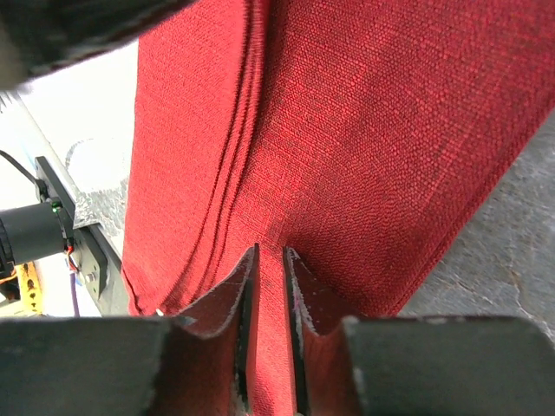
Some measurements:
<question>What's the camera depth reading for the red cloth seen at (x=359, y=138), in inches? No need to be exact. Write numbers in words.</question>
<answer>Five inches.</answer>
